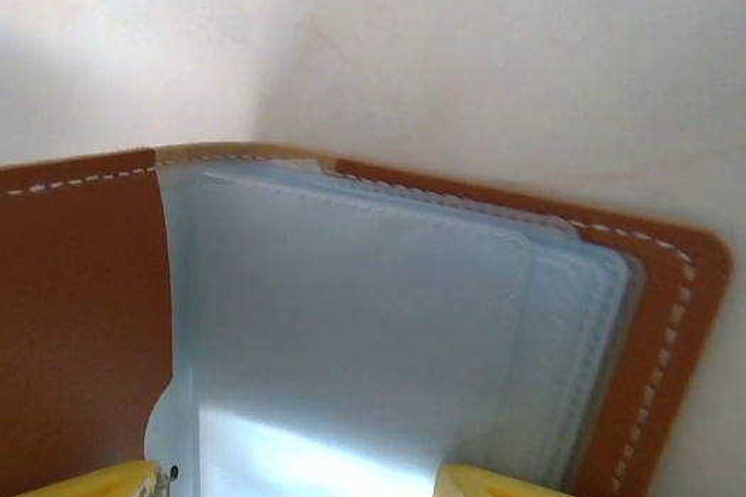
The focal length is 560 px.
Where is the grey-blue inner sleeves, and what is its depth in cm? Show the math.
Pixel: (352, 360)
Edges: (181, 394), (594, 394)
Size in the image = 594 - 181 = 413 px
Real size ≈ 7.7 cm
Depth = focal length · real size / size in the image = 560 · 7.7 / 413 = 10.4 cm
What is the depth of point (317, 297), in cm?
9.9
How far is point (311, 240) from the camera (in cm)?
9.7
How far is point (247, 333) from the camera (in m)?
0.108
